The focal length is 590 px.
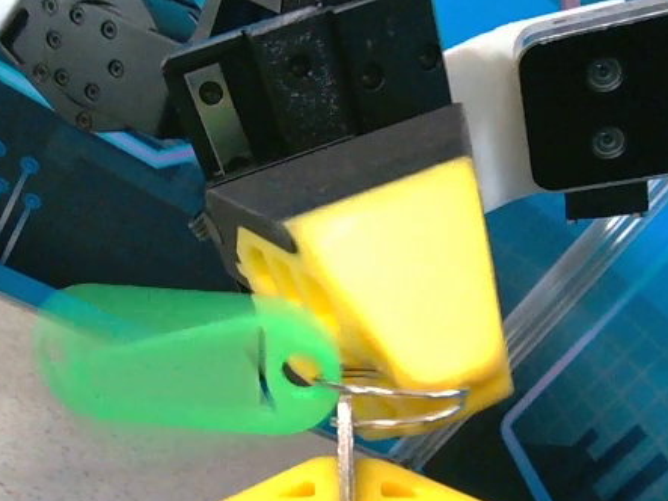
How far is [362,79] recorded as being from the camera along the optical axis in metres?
0.145

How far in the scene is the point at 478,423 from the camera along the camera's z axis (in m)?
0.858

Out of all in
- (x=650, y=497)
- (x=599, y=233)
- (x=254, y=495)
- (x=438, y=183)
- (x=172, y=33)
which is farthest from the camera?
(x=599, y=233)

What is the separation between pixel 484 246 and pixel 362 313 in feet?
0.075

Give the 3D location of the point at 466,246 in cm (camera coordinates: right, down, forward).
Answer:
(2.1, -0.1, 9.5)

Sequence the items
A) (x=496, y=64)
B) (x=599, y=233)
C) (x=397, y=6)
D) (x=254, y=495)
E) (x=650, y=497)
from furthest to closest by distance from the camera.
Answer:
1. (x=599, y=233)
2. (x=650, y=497)
3. (x=496, y=64)
4. (x=397, y=6)
5. (x=254, y=495)

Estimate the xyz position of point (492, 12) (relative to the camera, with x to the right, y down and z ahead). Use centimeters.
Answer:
(17.7, -26.4, 66.2)

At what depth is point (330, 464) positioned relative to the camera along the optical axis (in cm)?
8.6

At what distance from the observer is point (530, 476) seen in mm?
734

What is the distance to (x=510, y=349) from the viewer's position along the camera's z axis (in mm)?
848

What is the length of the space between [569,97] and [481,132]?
0.083 ft

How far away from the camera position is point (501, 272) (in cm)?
81.7

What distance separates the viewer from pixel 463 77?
0.166m

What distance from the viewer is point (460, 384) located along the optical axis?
0.289 ft

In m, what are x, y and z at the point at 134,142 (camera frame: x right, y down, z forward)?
(-0.225, -0.121, 0.673)

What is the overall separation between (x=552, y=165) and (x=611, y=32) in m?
0.036

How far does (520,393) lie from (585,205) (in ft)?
2.330

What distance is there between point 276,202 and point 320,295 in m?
0.020

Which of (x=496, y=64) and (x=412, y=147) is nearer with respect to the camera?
(x=412, y=147)

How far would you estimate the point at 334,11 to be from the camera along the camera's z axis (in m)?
0.139

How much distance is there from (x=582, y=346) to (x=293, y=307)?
0.741m

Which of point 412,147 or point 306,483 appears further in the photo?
point 412,147

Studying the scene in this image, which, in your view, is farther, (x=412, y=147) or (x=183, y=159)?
(x=183, y=159)
